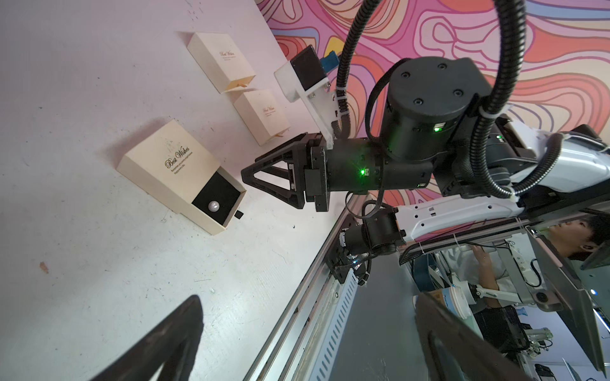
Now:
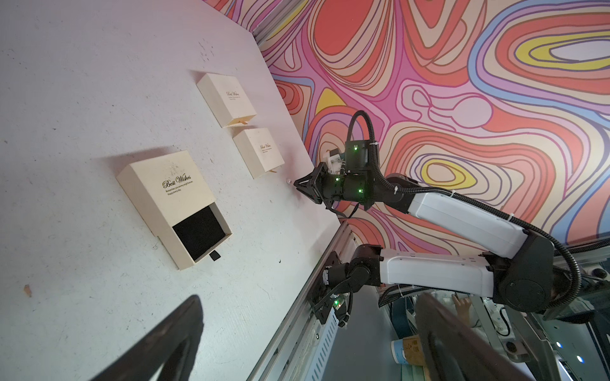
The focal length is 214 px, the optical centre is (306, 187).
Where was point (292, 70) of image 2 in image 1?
[293, 21]
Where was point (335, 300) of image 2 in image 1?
[354, 260]
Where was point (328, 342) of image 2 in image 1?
[348, 300]
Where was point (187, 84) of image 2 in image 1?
[177, 47]
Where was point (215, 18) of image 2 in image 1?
out of view
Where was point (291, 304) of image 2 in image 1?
[309, 266]
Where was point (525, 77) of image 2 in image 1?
out of view
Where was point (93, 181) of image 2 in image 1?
[90, 159]
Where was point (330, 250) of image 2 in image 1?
[347, 212]
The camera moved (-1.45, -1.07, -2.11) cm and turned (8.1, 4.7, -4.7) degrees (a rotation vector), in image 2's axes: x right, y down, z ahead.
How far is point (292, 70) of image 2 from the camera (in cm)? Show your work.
Same point in image 1: (293, 21)
Lens distortion: small, but non-square pixels can throw off triangulation
Estimated depth ≈ 77.8 cm
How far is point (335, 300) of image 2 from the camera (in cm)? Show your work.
Same point in image 1: (354, 260)
Lens distortion: small, but non-square pixels can throw off triangulation
Estimated depth ≈ 51.5 cm
